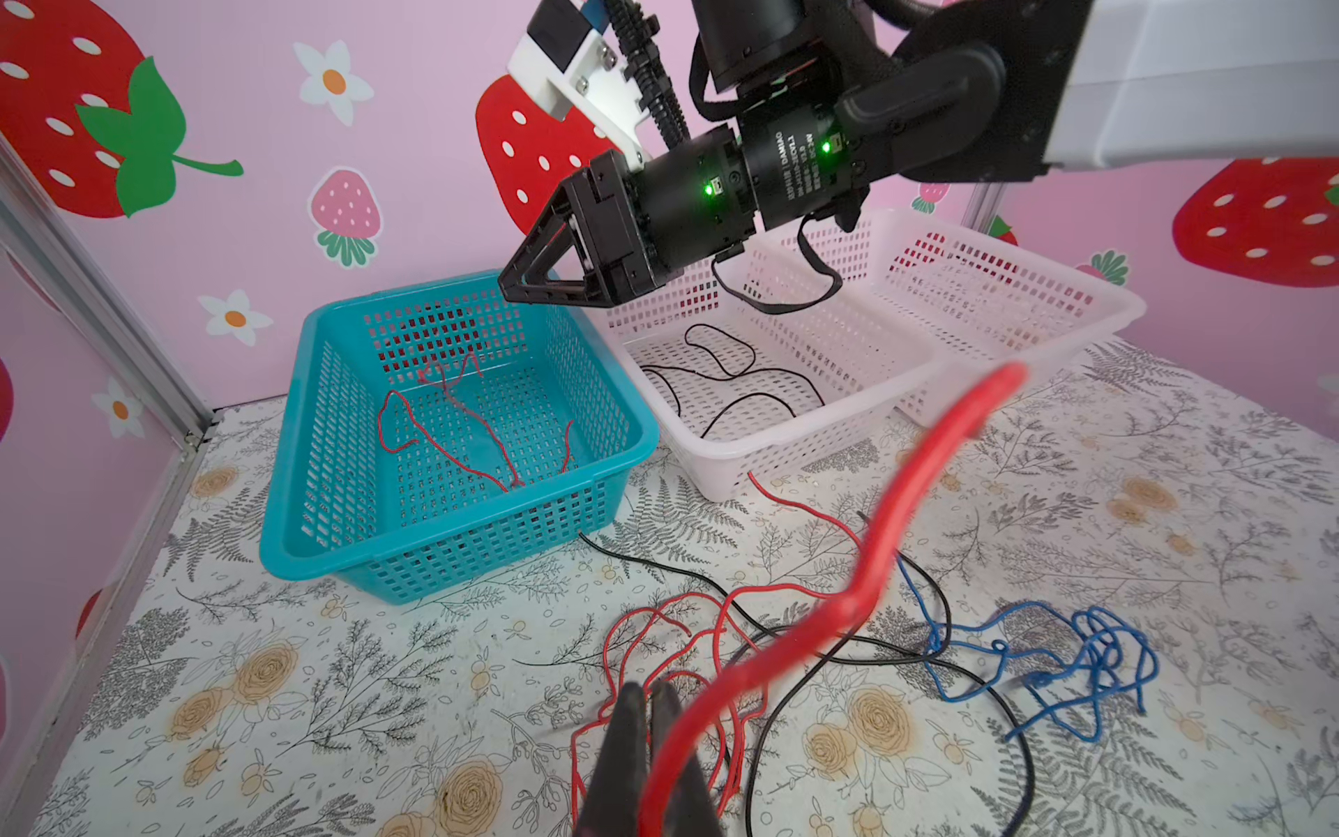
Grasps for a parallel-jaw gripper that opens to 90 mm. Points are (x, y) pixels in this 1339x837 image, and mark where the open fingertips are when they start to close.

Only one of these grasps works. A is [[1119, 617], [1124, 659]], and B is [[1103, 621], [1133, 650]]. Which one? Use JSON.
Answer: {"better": "A", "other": "too_narrow"}

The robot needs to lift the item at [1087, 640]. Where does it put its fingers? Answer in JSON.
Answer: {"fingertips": [[1036, 629], [1160, 637]]}

